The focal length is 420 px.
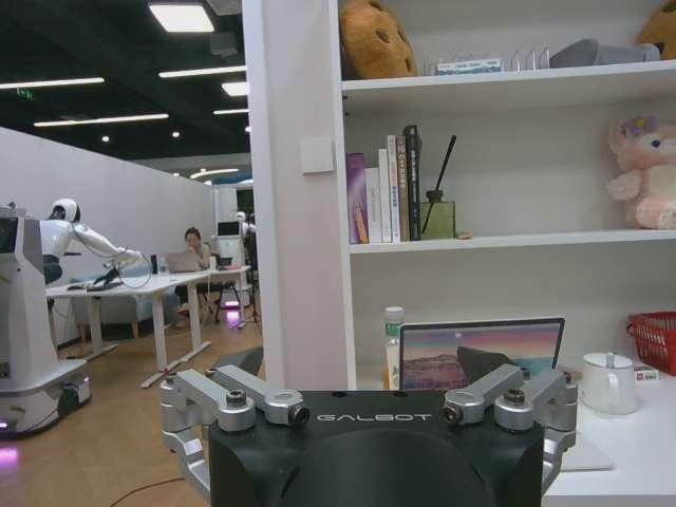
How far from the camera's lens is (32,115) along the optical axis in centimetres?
545.8

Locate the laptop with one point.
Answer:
(481, 354)

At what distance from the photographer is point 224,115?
18.898 feet

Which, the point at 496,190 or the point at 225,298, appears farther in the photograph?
the point at 225,298

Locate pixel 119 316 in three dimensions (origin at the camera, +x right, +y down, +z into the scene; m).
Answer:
(-2.322, 0.591, 4.373)

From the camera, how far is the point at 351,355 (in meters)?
0.917

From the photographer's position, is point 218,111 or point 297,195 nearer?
point 297,195

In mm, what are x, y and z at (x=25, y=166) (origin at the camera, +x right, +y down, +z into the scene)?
(-2854, -858, 3747)

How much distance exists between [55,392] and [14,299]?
647mm

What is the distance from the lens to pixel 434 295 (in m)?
1.144

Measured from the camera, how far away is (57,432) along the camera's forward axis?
2430 mm

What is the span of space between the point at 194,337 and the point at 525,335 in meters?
3.499

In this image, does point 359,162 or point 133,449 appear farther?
point 133,449

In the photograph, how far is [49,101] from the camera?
5497 mm

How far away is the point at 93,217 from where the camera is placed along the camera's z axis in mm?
4424

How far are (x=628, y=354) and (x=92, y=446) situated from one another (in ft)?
8.365

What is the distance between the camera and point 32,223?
7.907 feet

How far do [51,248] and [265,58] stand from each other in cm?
226.3
